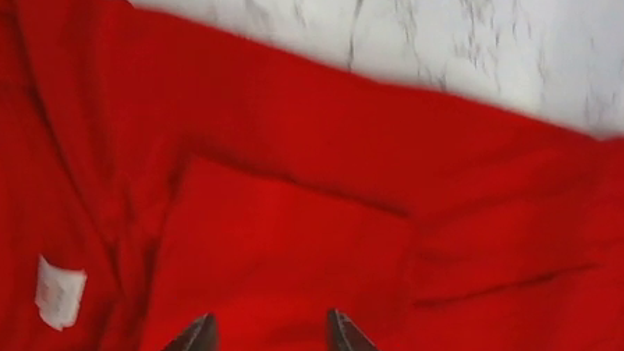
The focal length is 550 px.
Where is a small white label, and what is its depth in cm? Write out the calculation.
Location: (60, 286)
Edge pixels: (49, 324), (63, 269)
Apparent size = √((63 - 49)² + (324 - 269)²) = 57 px
Actual size ≈ 2.6 cm
Depth = focal length × actual size / apparent size = 550 × 2.6 / 57 = 25.1 cm
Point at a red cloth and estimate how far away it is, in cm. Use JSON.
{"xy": [180, 160], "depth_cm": 25.5}
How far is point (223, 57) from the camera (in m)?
0.255
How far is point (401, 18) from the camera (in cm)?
30.9
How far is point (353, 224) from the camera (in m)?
0.322
